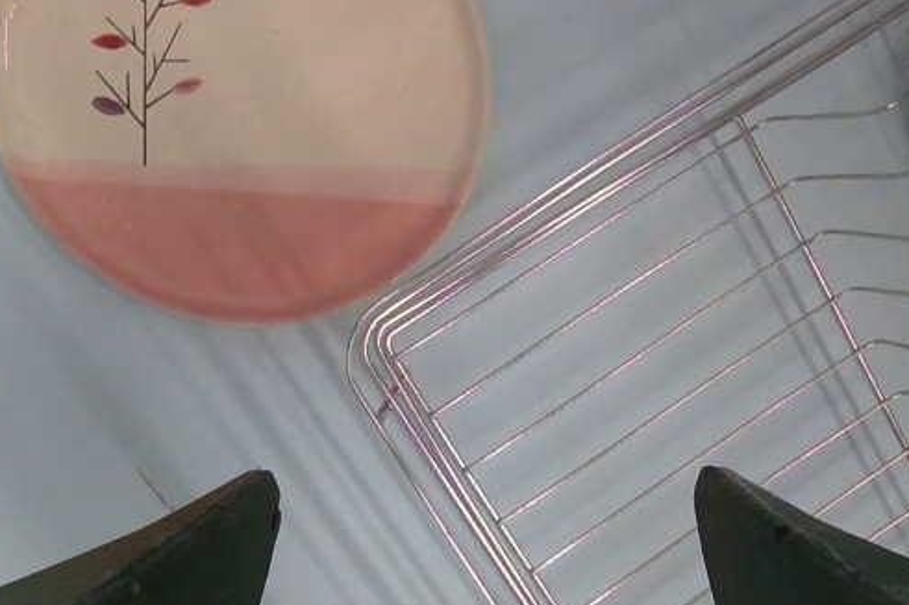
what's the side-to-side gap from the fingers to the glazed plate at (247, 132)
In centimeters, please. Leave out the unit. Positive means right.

-10.5

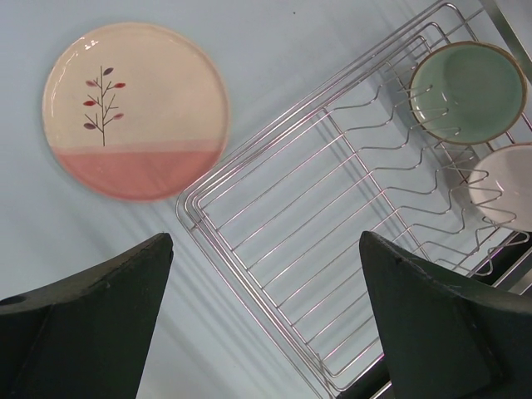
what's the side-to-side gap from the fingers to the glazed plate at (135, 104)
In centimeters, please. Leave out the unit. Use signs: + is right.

-15.4

